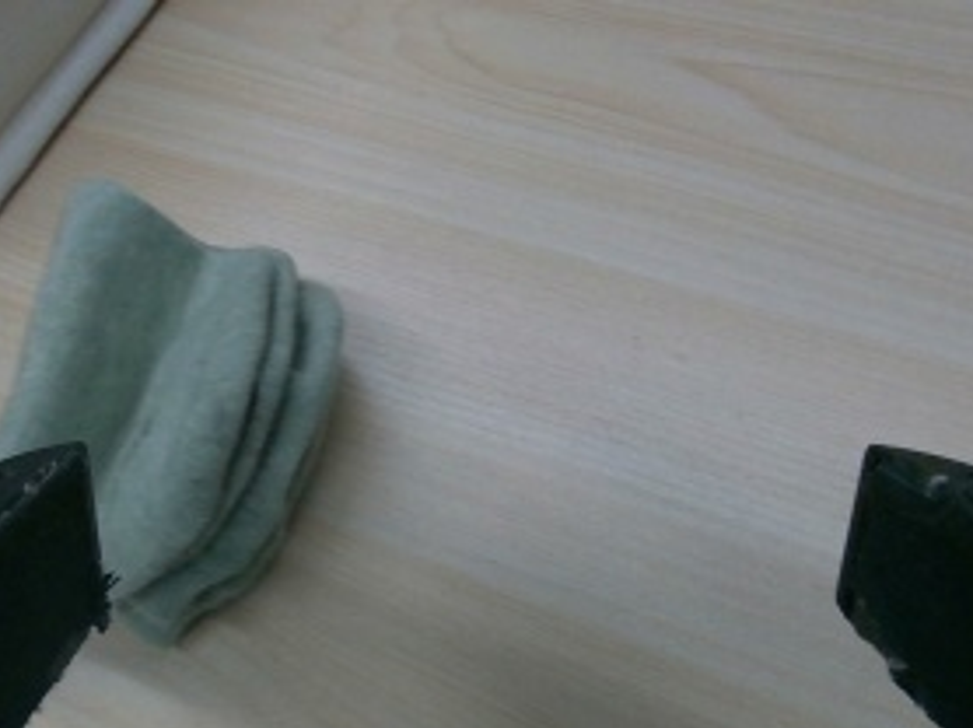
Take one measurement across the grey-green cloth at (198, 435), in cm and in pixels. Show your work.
True size ≈ 5.5 cm
Endpoints: (19, 370), (298, 472)
Apparent size = √((298 - 19)² + (472 - 370)²) = 297 px
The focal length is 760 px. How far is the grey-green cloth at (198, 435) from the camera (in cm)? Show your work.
Depth = focal length × true size / apparent size = 760 × 5.5 / 297 = 14.1 cm
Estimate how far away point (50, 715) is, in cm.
15.3
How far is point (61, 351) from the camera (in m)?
0.139
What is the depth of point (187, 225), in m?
0.200
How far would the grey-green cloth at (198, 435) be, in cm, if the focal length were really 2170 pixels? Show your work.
Depth = focal length × true size / apparent size = 2170 × 5.5 / 297 = 40.2 cm
